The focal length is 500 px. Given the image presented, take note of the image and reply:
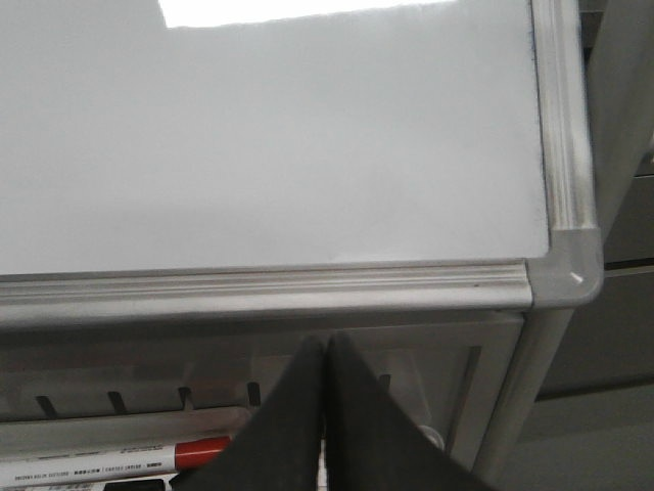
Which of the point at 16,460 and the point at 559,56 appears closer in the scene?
the point at 559,56

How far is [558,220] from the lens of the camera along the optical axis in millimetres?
198

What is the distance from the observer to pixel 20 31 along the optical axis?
193mm

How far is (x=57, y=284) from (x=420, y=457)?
0.165 metres

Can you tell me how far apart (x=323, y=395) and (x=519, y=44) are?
17.6 centimetres

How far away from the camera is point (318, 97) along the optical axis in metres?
0.198

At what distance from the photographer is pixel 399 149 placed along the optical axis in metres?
0.198

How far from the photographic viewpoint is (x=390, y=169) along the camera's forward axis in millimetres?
197

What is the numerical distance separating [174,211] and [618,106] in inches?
7.02

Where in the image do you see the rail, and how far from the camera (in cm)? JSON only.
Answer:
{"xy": [267, 289], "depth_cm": 19.0}

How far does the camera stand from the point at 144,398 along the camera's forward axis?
307mm

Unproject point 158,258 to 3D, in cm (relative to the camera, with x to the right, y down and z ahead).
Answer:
(-6.5, 0.9, 18.9)

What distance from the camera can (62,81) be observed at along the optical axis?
19.2cm

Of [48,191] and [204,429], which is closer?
[48,191]

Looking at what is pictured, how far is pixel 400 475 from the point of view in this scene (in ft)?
0.207

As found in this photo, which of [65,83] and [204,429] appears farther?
[204,429]

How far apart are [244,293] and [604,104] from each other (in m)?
0.163

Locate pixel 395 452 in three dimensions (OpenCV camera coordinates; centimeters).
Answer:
(0.9, 3.0, 6.9)
